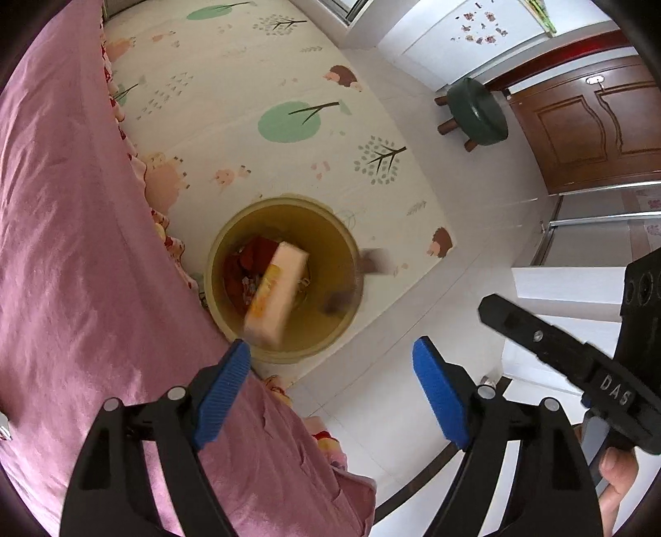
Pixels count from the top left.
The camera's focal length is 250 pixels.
Of the surface at (236, 229) and the surface at (315, 414), which lies nearer to the camera? Answer in a sentence.

Of the surface at (236, 229) and the surface at (315, 414), the shallower in depth is the surface at (236, 229).

am i right that the surface at (360, 371) is further from camera than the surface at (220, 354)

yes

how far away is the surface at (315, 414) from the surface at (220, 354)
A rough figure will do. Answer in a sentence.

The estimated distance from the surface at (315, 414) to the surface at (220, 354) is 551 mm.

From where this photo was taken, how far away is the surface at (383, 167)? A rough figure will do. Answer in a sentence.

The z-distance from the camera to the surface at (383, 167) is 803 mm.

Could you estimate how far the surface at (533, 190) is from the camera? A rough figure will do. Answer in a sentence.

The camera depth at the surface at (533, 190) is 1359 mm.

Along the viewing direction, how far away is the surface at (532, 224)? A rough figure will do. Answer in a sentence.

The distance from the camera to the surface at (532, 224) is 1313 mm.

